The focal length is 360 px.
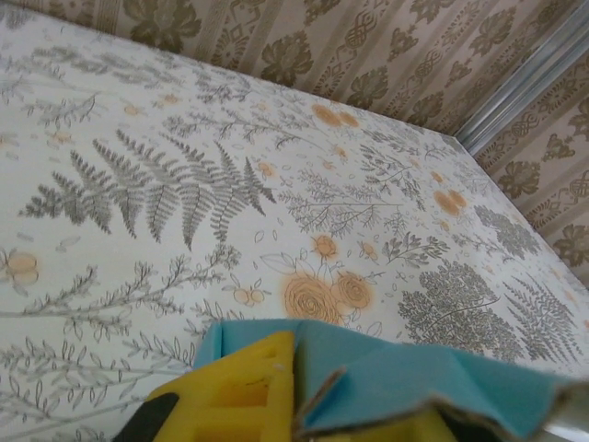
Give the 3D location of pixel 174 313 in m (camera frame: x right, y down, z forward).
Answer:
(-0.062, 0.046, 0.180)

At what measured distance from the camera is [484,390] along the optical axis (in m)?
0.062

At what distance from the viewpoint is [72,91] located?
24.2 centimetres

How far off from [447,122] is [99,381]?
65.3cm

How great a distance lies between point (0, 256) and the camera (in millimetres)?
156

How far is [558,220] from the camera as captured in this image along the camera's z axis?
57.5cm

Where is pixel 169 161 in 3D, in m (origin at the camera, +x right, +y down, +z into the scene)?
(-0.088, -0.041, 0.246)

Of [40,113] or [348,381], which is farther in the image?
[40,113]

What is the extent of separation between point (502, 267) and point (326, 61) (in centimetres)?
31.8

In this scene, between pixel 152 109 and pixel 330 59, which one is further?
pixel 330 59

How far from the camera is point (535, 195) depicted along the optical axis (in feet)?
1.977

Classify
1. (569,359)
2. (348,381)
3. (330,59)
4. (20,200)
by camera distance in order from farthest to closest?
(330,59)
(569,359)
(20,200)
(348,381)

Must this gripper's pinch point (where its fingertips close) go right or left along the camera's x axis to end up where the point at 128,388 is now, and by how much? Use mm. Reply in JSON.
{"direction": "left", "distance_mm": 73}

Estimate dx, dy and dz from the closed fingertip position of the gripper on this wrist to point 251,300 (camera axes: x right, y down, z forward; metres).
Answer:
(-0.028, 0.011, 0.114)

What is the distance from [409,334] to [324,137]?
0.222m

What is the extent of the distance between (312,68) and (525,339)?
0.371m

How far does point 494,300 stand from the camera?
34.9 cm

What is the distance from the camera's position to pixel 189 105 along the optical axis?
30.0cm

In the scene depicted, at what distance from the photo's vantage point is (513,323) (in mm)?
341

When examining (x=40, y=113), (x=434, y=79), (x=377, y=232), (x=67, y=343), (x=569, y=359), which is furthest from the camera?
(x=434, y=79)

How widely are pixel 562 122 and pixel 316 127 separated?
44.8cm

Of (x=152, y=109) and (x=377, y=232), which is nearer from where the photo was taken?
(x=152, y=109)

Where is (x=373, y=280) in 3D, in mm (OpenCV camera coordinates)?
(58, 45, 276)

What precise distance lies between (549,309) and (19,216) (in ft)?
1.594

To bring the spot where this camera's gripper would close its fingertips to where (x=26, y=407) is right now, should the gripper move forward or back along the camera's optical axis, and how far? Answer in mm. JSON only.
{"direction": "forward", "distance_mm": 36}

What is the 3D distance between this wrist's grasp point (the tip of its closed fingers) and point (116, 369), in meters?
0.102

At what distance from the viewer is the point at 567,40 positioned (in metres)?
0.546
